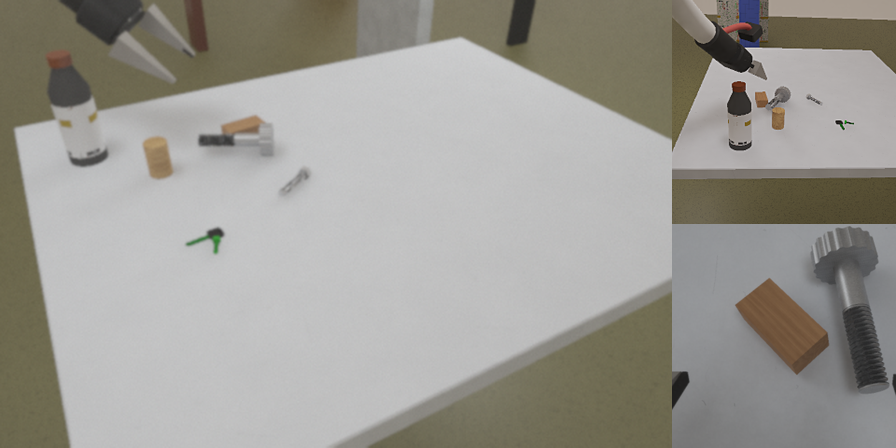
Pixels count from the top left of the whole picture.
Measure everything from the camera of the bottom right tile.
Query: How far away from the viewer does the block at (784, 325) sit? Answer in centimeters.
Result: approximately 22.9 centimeters
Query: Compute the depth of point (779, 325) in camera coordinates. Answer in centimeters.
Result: approximately 22.9 centimeters
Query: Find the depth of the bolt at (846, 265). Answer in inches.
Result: approximately 9.0 inches
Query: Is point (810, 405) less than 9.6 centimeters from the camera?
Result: no
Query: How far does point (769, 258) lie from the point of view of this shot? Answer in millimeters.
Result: approximately 282 millimeters
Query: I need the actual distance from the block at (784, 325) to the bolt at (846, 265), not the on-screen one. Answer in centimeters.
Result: approximately 5.9 centimeters
